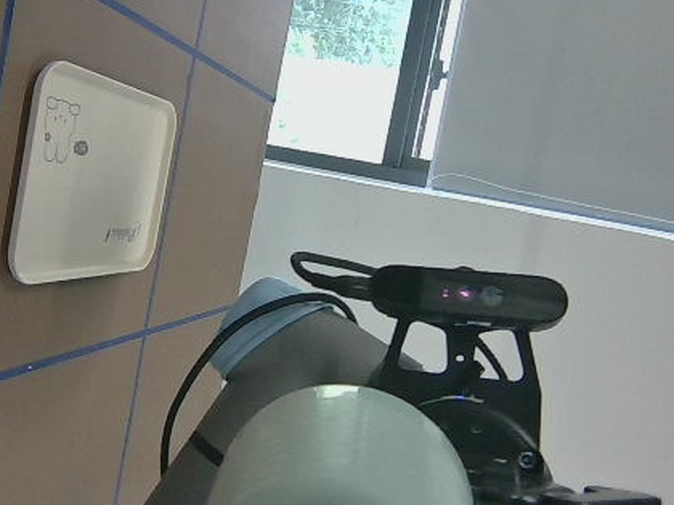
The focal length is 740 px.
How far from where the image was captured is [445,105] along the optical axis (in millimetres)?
2492

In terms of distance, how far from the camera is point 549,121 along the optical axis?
2415mm

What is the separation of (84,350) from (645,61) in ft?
6.68

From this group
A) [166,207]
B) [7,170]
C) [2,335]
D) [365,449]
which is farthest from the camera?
[166,207]

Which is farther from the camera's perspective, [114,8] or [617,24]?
[617,24]

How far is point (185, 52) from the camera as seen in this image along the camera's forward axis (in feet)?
3.19

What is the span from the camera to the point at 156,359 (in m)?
1.10

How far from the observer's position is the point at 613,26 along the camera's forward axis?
2.35 meters

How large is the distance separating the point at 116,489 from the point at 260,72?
2.338ft

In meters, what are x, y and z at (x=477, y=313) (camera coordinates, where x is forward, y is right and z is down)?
(0.354, 0.065, 0.028)

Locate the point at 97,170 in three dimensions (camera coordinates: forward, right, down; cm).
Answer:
(81.2, -26.8, -9.2)

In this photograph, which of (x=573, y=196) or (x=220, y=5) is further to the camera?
(x=573, y=196)

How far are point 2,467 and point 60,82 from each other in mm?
404

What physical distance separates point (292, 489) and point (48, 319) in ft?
2.14

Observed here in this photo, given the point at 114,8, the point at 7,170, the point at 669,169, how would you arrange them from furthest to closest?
the point at 669,169 → the point at 114,8 → the point at 7,170

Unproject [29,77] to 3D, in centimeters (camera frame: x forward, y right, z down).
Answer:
(66.4, -28.3, -16.2)

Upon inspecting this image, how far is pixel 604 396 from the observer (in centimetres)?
234.1

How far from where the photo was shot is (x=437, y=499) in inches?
8.89

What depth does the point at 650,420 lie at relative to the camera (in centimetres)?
231.4

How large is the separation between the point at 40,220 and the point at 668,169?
208.6 cm

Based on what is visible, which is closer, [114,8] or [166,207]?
[114,8]

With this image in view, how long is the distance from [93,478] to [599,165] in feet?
6.24

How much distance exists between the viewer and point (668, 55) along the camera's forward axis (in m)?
2.32
